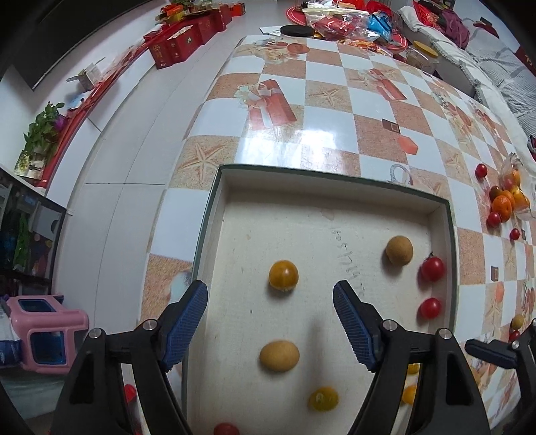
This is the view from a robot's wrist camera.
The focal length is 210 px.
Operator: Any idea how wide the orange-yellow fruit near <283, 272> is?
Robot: About 2.1 centimeters.
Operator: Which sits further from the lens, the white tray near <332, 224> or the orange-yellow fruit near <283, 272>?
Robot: The white tray.
